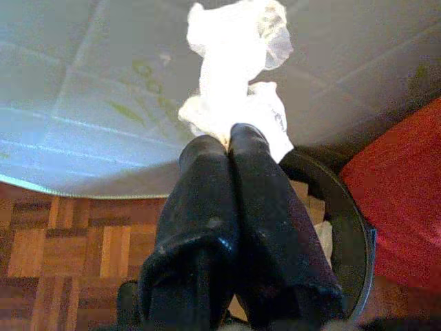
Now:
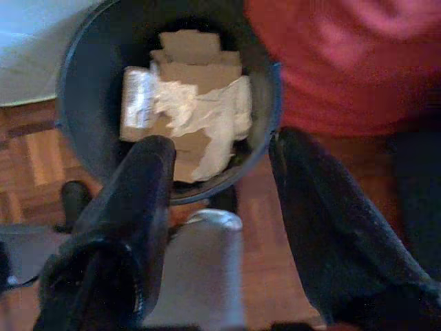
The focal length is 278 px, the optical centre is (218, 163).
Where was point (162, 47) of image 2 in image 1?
hidden
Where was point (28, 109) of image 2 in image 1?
[113, 204]
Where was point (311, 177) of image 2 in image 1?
on the gripper
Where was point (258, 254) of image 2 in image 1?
out of view
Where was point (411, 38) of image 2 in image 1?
out of view
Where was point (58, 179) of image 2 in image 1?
[121, 275]
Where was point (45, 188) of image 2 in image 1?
[105, 281]
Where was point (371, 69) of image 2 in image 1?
out of view
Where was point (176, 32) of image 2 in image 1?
hidden
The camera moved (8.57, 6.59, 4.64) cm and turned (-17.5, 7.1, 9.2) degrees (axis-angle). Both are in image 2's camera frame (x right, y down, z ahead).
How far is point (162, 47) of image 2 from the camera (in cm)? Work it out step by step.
In image 1: hidden, so can't triangulate
Estimated depth ~ 47.4 cm
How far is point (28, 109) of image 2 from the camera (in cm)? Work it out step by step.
In image 1: (113, 204)
Lens distortion: small
Without the rotation = (113, 204) rotated by (17.5, -7.1, -9.2) degrees = (74, 139)
Disparity in x = 74 - 28 = 46 px
Pixels from centre = 74 - 218 = -144 px
Depth = (focal length * move right - pixels from centre * move ahead) / disparity = (278 * 8.57 - (-144) * 4.64) / 46 = (2382.46 - (-668.16)) / 46 = 3050.62 / 46 = 66.3 cm
